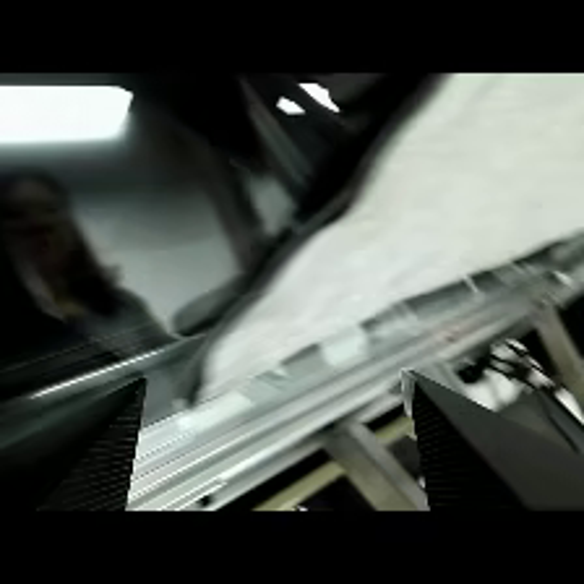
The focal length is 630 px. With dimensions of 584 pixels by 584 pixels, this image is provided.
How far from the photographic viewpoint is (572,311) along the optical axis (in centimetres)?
71.2

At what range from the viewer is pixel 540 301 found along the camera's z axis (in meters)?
0.58

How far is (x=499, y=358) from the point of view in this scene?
76.8 cm

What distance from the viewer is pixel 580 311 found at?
70.8 cm

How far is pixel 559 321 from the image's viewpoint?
577 mm

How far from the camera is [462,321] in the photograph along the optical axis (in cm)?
48.2

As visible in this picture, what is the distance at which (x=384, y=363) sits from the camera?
1.441 ft

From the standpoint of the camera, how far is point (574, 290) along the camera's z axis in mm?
628
